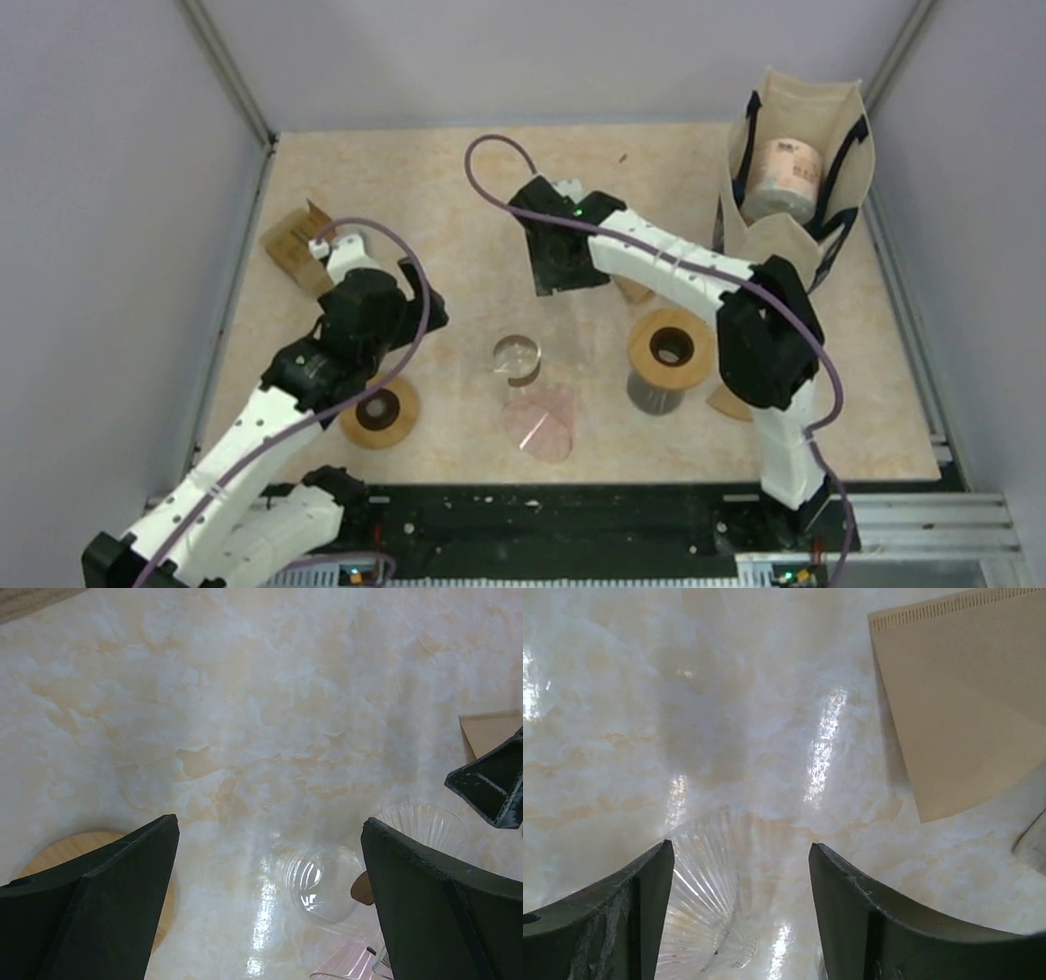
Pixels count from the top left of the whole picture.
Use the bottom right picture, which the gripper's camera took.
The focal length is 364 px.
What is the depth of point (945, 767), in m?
0.195
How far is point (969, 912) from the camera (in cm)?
27.4
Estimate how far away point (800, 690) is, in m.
0.202
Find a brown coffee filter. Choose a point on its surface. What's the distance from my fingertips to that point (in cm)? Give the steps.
Where the fingertips would meet: pixel (741, 850), depth ≈ 14.9 cm
Brown coffee filter: pixel (972, 688), depth ≈ 18.6 cm
Ahead = object depth - fingertip depth = 18.6 - 14.9 = 3.7 cm
Right of the fingertips ≈ 11.9 cm
Down from the fingertips ≈ -7.9 cm
Total distance = √(ahead² + right² + down²) = √(3.7² + 11.9² + (-7.9)²) = 14.8 cm
